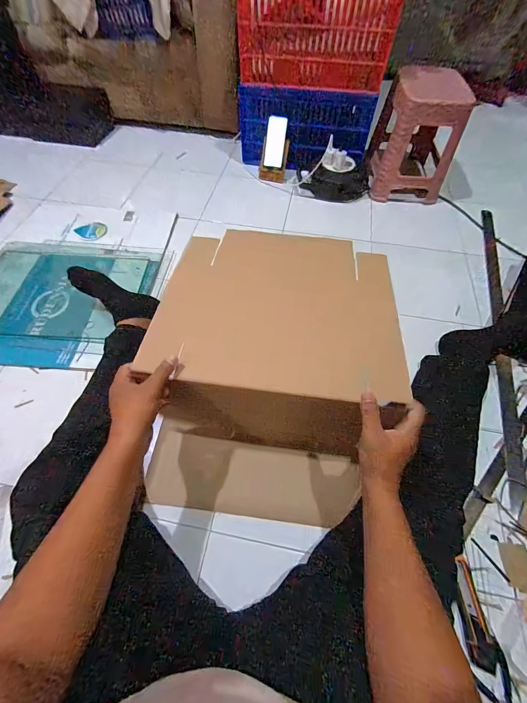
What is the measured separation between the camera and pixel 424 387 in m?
0.656

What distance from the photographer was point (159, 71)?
1.140m

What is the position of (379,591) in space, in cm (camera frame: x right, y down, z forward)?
(14.1, 29.3, 35.9)

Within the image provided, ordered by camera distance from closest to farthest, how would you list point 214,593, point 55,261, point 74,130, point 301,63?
point 214,593 → point 55,261 → point 301,63 → point 74,130

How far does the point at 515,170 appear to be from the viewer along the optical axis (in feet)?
4.600

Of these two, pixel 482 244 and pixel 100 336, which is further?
pixel 482 244

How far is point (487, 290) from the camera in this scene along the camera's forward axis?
83.5cm

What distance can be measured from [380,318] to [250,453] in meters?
0.378

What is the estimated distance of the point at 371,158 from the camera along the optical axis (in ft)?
3.439

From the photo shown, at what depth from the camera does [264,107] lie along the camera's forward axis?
0.996 m

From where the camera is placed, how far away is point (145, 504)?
1.865 ft

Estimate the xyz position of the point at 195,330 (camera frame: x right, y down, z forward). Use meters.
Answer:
(-0.139, -0.043, 0.601)

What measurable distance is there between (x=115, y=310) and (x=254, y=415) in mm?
461

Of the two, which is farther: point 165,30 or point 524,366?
point 165,30

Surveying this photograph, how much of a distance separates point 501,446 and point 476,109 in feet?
5.696

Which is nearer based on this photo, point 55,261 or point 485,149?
point 55,261

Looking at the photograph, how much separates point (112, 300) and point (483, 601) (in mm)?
979

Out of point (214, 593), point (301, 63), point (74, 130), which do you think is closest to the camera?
point (214, 593)

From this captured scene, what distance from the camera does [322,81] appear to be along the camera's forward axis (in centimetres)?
93.1

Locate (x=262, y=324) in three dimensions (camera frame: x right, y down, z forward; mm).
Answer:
(-1, -59, 636)

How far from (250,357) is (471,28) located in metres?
1.901

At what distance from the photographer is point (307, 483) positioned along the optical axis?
0.592 m

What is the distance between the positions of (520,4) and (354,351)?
5.866 feet
